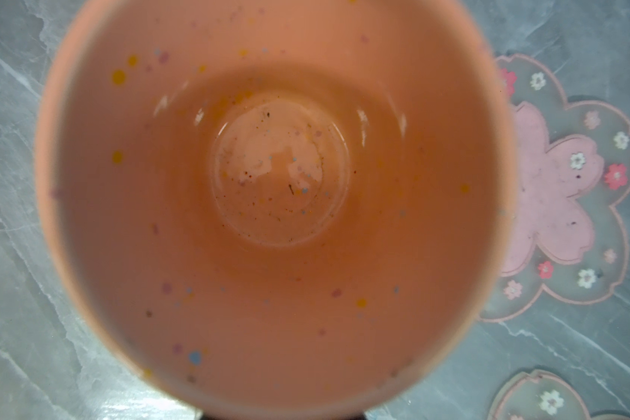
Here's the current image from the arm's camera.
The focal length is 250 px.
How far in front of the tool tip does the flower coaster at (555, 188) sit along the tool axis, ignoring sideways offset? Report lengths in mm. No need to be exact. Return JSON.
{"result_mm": 78}
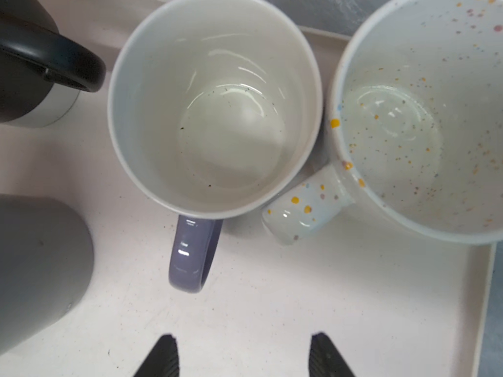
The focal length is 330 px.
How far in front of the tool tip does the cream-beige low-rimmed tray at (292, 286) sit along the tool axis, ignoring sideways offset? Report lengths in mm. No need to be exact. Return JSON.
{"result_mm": 89}
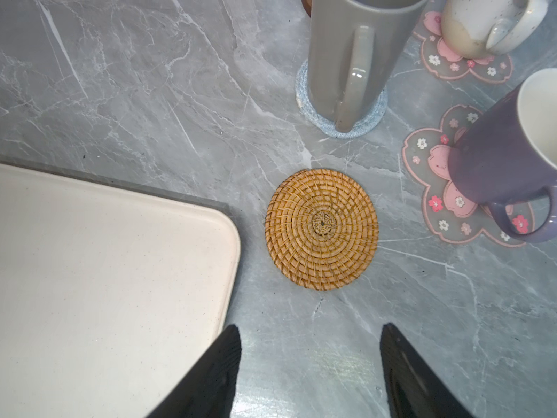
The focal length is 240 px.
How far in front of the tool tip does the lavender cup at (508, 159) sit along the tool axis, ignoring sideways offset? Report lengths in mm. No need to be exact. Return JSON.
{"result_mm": 114}
